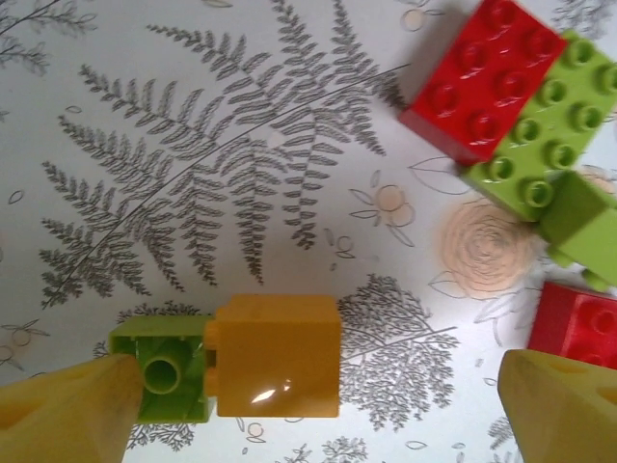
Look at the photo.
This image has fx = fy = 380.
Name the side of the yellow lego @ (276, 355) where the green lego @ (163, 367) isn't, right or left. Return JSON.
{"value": "right"}
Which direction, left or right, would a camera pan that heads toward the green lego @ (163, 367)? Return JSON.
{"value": "left"}
